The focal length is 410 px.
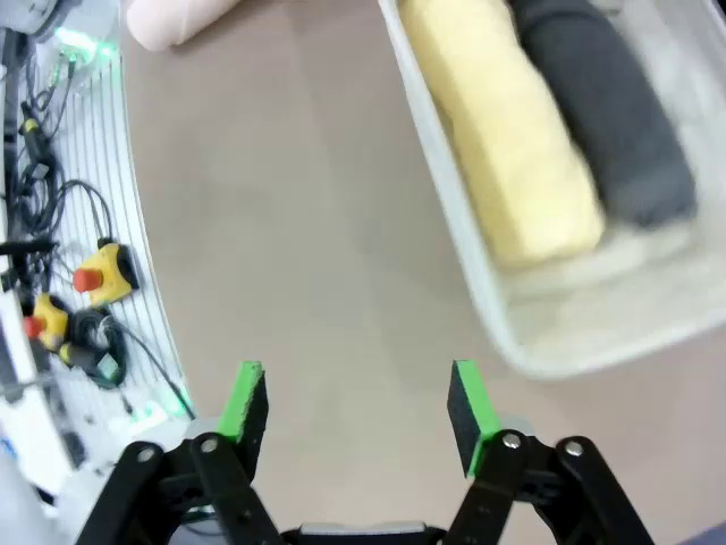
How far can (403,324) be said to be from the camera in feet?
1.13

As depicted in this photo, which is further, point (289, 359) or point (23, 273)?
point (23, 273)

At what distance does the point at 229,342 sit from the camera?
390 mm

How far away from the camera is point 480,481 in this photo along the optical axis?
0.279 feet

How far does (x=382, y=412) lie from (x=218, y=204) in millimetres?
250

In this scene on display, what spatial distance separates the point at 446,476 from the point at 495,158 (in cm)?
27.6

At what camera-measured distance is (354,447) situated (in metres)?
0.36

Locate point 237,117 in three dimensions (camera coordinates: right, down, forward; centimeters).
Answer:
(-12.3, -15.8, 36.6)

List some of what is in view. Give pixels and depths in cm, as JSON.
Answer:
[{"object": "dark grey towel", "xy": [601, 114], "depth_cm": 22.8}, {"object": "pale yellow towel", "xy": [505, 149], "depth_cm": 23.6}]

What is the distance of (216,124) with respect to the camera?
37.3 cm

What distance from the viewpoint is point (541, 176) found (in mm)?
237

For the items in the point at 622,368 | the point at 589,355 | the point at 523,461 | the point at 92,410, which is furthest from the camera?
the point at 92,410

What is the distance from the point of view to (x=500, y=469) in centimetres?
8.8

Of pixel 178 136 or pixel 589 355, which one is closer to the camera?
pixel 589 355

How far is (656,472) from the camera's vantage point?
28.9 centimetres

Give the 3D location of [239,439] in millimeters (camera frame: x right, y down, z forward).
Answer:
(-34, 43, 102)

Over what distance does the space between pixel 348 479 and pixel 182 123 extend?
402 millimetres

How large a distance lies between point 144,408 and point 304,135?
1.696ft
